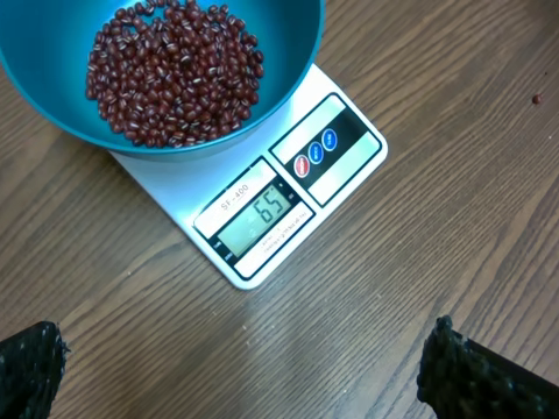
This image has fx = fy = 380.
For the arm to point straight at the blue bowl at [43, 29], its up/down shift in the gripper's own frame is 0.07 m up.
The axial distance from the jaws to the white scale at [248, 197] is 0.16 m.
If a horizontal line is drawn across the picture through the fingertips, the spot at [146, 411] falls below it.
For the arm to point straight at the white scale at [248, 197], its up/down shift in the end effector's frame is 0.03 m down.
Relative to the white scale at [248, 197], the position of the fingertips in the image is lower.
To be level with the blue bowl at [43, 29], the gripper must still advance 0.17 m.
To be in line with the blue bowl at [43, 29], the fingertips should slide 0.12 m left.
